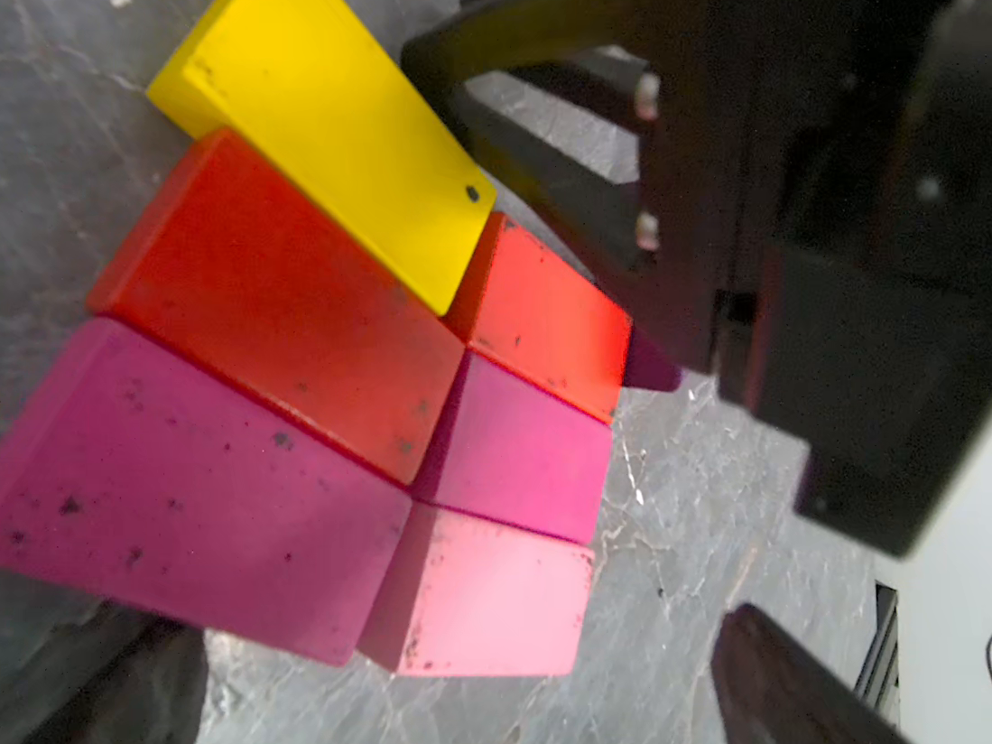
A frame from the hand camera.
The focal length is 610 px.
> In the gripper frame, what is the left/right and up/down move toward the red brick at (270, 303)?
left 1.1 inches; up 1.8 inches
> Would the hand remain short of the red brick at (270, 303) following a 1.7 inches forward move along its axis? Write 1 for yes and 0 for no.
0
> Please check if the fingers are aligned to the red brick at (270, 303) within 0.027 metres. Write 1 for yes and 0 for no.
0
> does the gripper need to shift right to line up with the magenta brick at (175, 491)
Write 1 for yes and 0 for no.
0
